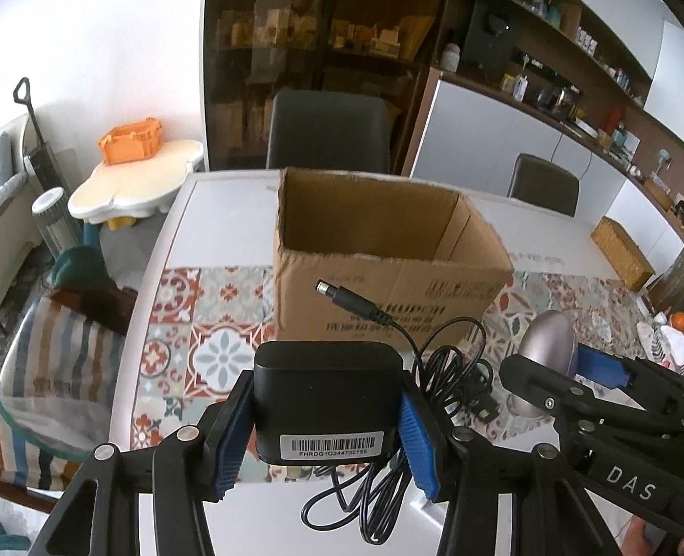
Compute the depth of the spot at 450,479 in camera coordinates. about 6.2 centimeters
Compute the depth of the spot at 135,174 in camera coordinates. about 100.3 centimeters
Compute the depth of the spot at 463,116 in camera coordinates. about 98.3 centimeters
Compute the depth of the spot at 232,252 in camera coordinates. about 43.4 centimeters
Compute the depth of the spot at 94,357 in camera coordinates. about 31.2 centimeters
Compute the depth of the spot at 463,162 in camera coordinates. about 113.8 centimeters
